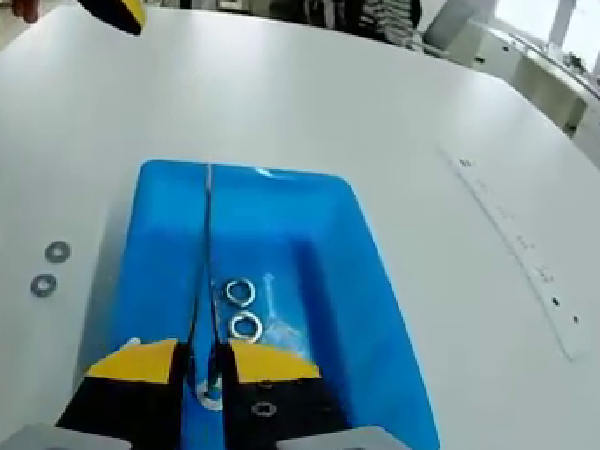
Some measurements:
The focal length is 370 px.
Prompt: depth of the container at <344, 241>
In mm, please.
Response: 212

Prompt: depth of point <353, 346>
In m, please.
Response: 0.184

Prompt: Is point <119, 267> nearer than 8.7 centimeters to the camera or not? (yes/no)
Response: No.

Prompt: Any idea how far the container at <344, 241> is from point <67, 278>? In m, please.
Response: 0.159

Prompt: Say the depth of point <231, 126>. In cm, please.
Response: 33.4

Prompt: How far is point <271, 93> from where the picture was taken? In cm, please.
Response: 40.9

